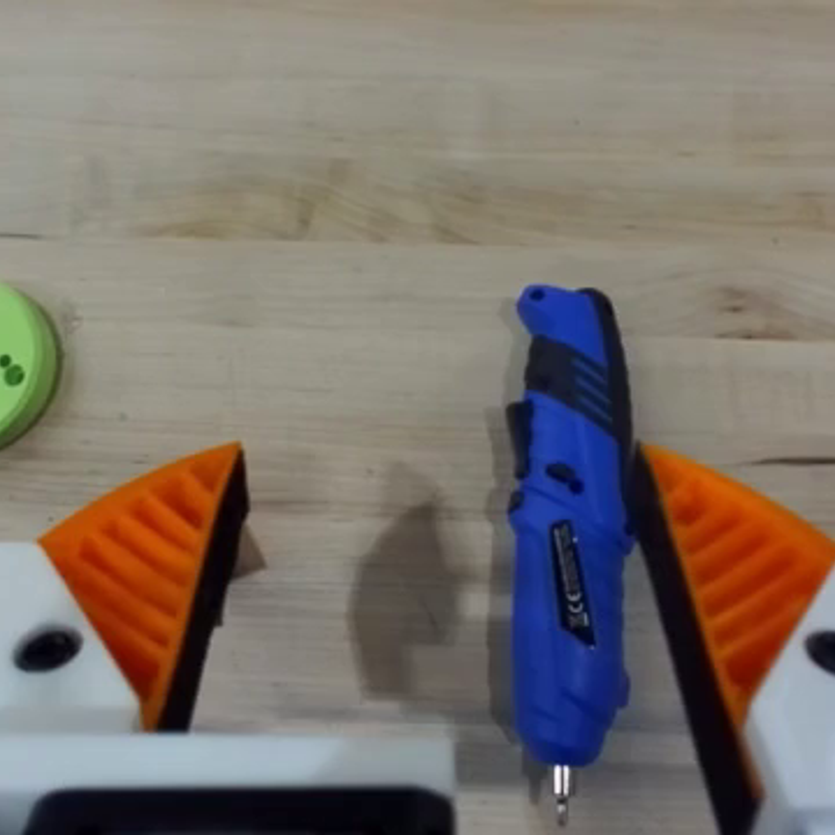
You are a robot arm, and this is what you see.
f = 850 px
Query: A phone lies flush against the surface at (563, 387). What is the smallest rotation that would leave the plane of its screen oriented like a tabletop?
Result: 9 degrees
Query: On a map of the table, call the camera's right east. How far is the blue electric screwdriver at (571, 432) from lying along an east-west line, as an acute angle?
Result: 88 degrees
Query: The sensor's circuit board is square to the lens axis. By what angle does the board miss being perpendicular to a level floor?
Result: 78 degrees
